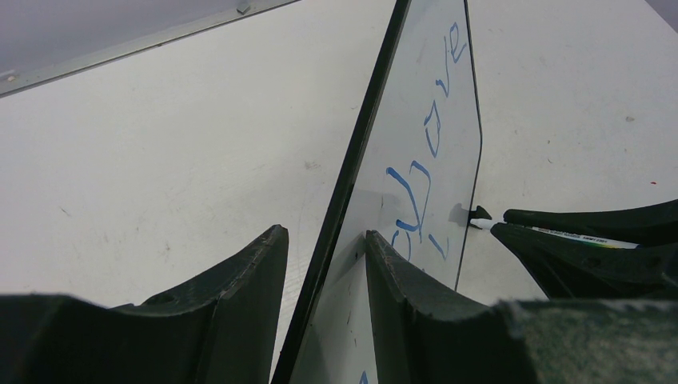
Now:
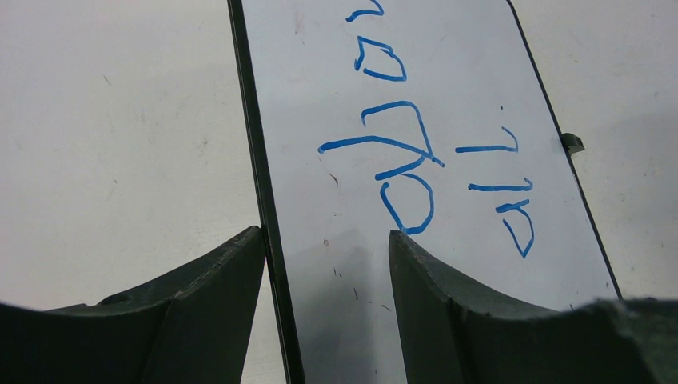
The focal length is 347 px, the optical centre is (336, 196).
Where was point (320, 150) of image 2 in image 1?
moved
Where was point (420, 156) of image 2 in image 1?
moved
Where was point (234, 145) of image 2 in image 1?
[194, 245]
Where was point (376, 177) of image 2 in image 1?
moved
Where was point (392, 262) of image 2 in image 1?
on the gripper
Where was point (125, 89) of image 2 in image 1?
[84, 216]
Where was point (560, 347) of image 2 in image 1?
on the gripper
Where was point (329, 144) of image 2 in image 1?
moved
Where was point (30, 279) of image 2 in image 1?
out of view
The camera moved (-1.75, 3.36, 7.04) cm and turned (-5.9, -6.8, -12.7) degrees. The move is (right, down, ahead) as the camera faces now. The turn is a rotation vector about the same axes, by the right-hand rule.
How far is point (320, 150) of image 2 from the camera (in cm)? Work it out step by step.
Same point in image 1: it moved, so can't triangulate
Estimated depth ≈ 16.9 cm
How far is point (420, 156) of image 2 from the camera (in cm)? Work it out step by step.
Same point in image 1: it moved, so can't triangulate
Estimated depth ≈ 20.1 cm
